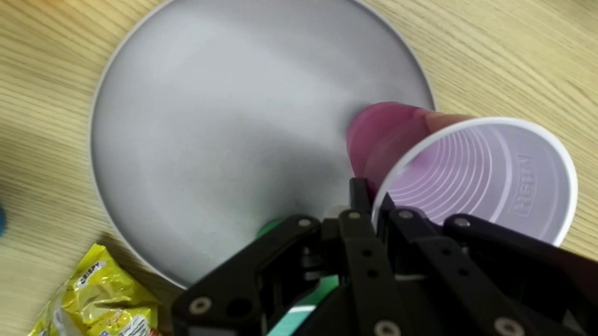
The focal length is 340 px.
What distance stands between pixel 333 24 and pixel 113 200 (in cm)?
21.3

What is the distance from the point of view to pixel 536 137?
0.460 feet

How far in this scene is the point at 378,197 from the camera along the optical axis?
0.143 meters

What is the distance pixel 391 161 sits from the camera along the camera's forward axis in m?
0.140

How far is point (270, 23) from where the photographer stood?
0.773ft

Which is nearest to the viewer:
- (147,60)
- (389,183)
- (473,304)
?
(473,304)

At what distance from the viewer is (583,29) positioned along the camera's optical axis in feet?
0.873

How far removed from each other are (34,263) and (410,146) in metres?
0.323

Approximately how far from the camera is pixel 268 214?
0.939 feet

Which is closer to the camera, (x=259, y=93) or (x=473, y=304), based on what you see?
(x=473, y=304)

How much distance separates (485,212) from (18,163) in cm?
32.2

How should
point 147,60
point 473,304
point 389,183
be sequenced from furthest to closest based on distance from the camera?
point 147,60 > point 389,183 > point 473,304

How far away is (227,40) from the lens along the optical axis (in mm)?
237

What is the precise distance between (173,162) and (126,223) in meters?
0.064

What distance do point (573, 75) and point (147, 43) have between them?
0.329 m

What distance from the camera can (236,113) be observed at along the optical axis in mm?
256

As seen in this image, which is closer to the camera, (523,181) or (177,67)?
(523,181)

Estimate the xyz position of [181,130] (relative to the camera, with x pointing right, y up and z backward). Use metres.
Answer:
(-0.090, 0.028, -0.256)

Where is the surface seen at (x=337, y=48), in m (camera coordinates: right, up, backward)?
(0.026, 0.086, -0.245)

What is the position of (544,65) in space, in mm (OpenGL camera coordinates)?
(193, 82, -273)

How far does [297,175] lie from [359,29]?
118 mm

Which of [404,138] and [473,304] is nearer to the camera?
[473,304]

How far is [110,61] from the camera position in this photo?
0.771 feet
